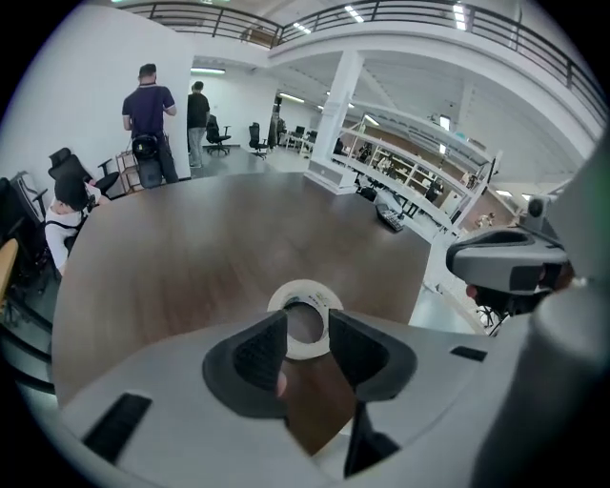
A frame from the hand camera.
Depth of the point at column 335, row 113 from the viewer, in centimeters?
171.8 cm
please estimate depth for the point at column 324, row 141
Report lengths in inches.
79.6 in
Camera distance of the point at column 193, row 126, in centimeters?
190.4 cm
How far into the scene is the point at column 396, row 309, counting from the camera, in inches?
10.9 in
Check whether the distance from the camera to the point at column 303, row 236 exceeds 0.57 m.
no
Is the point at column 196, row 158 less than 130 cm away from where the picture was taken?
no
